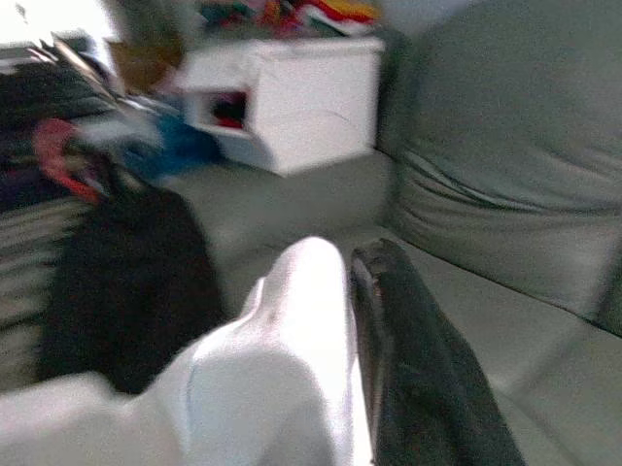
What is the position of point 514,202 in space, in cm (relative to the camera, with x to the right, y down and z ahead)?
(40.7, -5.3, 77.2)

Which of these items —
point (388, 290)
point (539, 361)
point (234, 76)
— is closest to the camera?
point (388, 290)

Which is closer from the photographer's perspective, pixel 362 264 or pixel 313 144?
pixel 362 264

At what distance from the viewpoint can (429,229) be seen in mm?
900

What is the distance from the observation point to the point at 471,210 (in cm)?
84.0

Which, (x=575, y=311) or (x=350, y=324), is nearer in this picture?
(x=350, y=324)

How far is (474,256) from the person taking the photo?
829mm

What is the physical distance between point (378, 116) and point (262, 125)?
1.288 feet

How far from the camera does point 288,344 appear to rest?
0.079m

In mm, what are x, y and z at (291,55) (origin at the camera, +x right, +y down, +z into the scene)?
(-42, -383, 860)

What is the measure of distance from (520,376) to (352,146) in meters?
0.683

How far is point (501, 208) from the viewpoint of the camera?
79.9 cm

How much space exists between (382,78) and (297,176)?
39.8 cm

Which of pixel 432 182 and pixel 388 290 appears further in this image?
pixel 432 182

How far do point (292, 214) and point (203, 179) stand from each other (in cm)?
26.0

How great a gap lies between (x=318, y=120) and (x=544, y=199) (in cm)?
52.8

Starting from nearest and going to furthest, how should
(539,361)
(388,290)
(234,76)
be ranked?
1. (388,290)
2. (539,361)
3. (234,76)

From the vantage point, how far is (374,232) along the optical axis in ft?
3.252

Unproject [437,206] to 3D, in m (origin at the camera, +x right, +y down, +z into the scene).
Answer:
(0.292, -0.052, 0.890)

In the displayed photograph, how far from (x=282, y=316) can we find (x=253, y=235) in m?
0.789

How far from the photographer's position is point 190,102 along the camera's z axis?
108.8 cm

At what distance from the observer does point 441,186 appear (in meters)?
0.886

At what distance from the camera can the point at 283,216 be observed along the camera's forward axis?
2.951 ft
